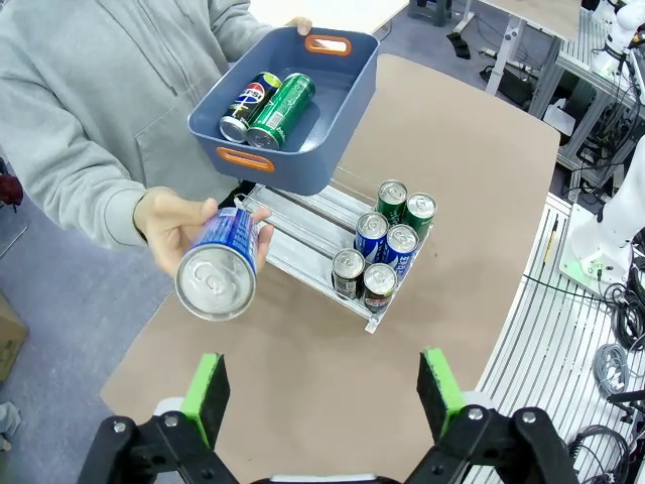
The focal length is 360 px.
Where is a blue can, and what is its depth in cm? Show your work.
Location: (401, 242)
Edge pixels: (385, 245), (412, 256)
Size in the image = √((412 - 385)² + (256 - 245)²) = 29 px
Actual size ≈ 4.6 cm
Depth = focal length · actual size / size in the image = 360 · 4.6 / 29 = 57.1 cm
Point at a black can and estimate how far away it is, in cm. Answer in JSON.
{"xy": [236, 121], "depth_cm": 49.3}
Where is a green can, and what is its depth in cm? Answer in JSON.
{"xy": [276, 121], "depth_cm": 49.2}
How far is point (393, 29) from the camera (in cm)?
252.3
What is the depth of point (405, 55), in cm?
235.2
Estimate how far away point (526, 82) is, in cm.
217.9
